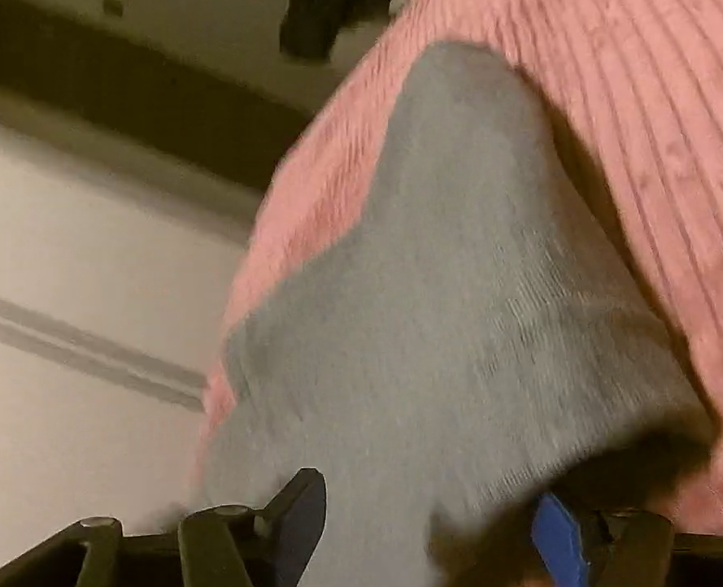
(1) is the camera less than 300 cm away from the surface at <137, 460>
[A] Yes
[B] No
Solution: [A] Yes
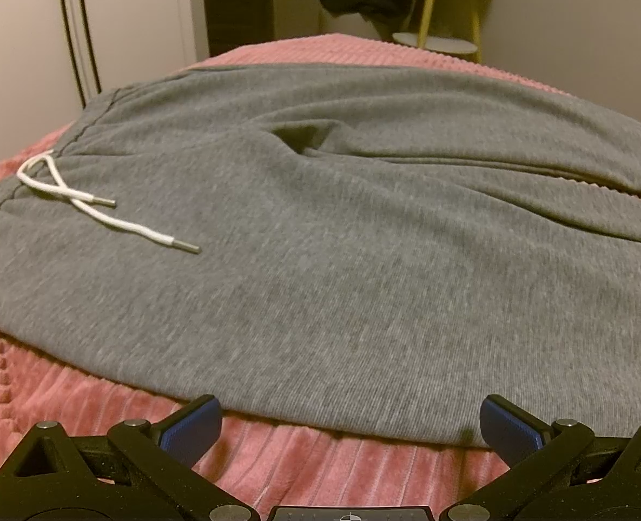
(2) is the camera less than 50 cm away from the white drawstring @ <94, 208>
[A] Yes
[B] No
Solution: [A] Yes
